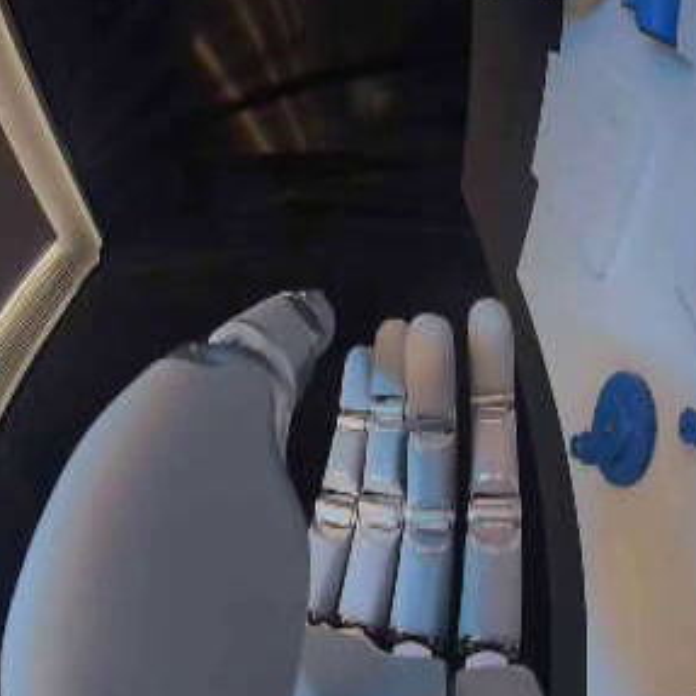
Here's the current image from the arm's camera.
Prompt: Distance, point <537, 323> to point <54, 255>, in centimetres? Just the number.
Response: 180.1

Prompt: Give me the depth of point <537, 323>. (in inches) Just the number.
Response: 14.2

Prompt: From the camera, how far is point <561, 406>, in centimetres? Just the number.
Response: 28.3

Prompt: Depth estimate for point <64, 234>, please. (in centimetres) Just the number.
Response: 118.6

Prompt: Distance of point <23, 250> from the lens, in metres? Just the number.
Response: 0.983

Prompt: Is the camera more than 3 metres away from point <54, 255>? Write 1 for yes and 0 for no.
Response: 0

